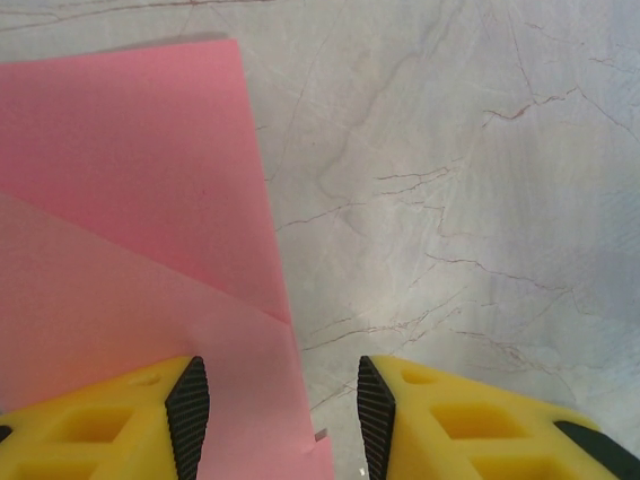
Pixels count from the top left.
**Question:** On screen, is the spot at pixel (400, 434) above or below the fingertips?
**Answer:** below

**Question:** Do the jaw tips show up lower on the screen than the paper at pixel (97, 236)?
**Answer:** yes

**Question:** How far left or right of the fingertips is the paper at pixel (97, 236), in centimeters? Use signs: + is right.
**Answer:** -3.3

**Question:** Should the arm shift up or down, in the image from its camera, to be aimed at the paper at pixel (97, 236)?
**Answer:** up

